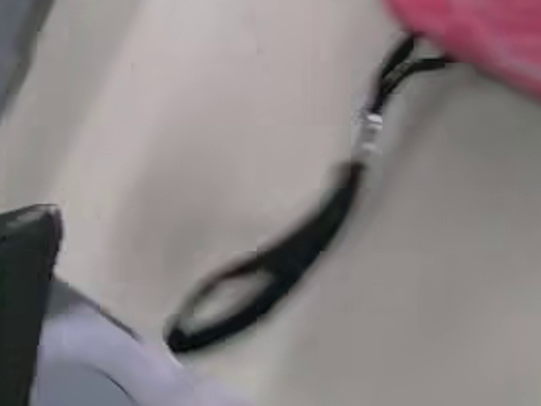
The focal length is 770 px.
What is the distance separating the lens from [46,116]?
14.8 centimetres

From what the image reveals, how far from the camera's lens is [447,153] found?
0.417 feet

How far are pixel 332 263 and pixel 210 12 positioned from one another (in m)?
0.051

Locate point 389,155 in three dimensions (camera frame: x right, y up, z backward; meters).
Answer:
(0.020, 0.008, -0.130)

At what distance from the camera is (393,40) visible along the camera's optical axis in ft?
0.422

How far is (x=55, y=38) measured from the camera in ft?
0.482

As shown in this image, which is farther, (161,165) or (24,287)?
(161,165)

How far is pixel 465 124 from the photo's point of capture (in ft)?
0.414

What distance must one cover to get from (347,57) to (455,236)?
35 mm

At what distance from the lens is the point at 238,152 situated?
0.453 ft

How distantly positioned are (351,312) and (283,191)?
2.4 centimetres

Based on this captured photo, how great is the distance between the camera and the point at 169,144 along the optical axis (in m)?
0.143

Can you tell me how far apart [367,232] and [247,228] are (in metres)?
0.021

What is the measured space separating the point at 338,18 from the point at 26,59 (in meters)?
0.061

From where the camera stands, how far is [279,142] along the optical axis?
0.136 m

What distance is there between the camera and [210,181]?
0.140 meters

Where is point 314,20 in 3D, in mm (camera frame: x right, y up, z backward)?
(8, 32, -133)

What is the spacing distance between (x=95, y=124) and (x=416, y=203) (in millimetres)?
62

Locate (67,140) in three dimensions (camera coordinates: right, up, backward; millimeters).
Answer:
(-39, 12, -147)
